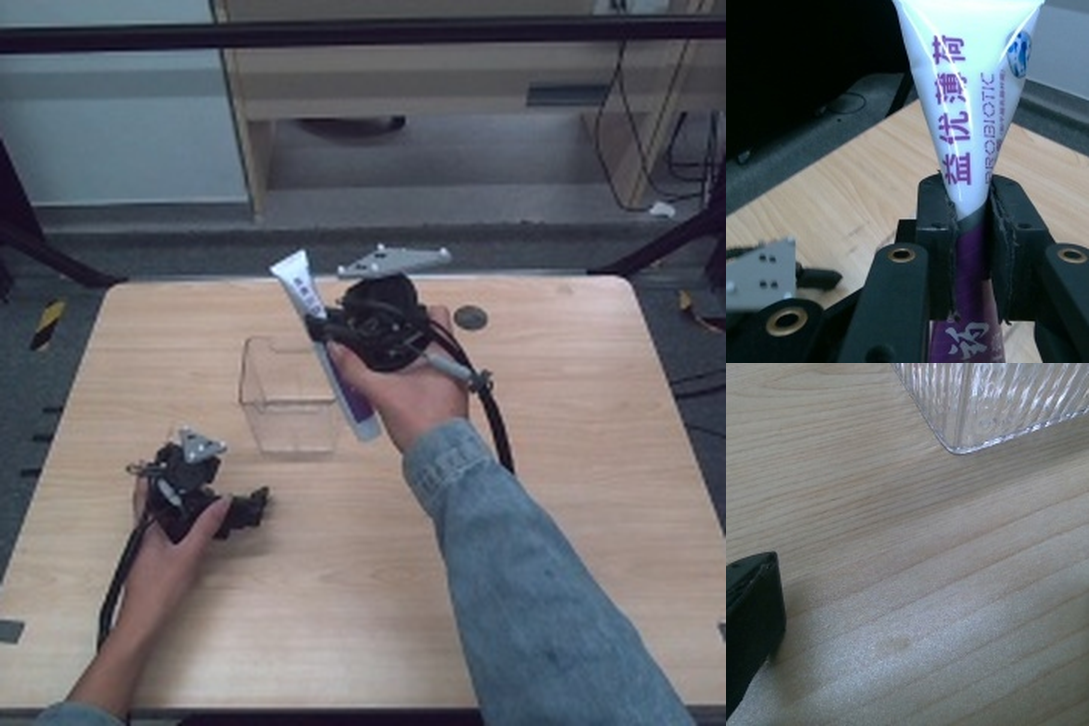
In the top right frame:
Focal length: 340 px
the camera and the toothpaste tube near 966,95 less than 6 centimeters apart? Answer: No
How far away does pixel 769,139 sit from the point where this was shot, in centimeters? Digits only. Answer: 169
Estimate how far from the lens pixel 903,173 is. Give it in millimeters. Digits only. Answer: 458
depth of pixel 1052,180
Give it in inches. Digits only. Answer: 16
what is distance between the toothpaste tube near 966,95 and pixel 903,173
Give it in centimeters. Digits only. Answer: 38
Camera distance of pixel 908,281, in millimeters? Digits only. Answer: 62
